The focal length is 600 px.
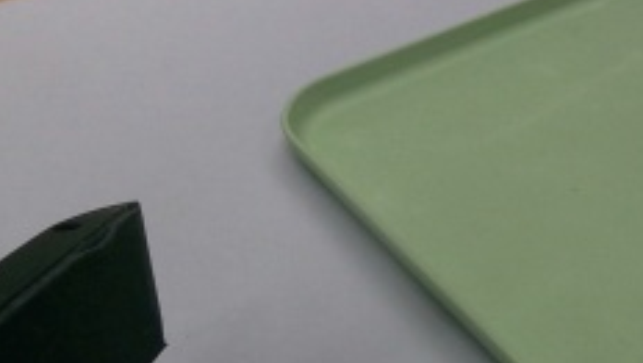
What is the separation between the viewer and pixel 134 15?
0.39m

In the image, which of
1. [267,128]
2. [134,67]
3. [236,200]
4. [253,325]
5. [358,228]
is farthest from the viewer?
[134,67]

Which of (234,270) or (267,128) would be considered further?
(267,128)

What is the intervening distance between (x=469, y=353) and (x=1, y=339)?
0.13 metres

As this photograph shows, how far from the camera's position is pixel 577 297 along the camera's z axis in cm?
17.6

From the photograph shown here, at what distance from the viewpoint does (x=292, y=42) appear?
33.6 centimetres

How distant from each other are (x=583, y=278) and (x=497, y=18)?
17.0cm

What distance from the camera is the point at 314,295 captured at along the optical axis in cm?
19.5

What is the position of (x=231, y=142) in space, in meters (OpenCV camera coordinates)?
(-0.038, -0.016, 0.269)

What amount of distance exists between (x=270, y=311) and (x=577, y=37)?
21.3cm

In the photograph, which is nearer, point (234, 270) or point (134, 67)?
point (234, 270)

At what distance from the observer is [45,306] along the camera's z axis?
73mm

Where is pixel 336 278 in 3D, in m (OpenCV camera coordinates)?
(0.005, 0.032, 0.200)

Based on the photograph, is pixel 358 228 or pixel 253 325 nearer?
pixel 253 325

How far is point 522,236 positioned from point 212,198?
11.9 cm

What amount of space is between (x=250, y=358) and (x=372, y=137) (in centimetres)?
11.1

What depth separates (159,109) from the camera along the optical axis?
0.30 meters

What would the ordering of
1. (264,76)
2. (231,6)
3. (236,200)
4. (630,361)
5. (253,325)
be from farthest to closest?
(231,6) → (264,76) → (236,200) → (253,325) → (630,361)

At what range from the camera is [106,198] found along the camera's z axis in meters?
0.25

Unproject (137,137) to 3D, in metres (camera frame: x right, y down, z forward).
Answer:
(-0.080, -0.019, 0.281)

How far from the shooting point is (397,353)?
6.82 inches

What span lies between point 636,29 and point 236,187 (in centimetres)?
21.7

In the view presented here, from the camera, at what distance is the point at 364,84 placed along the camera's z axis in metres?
0.28
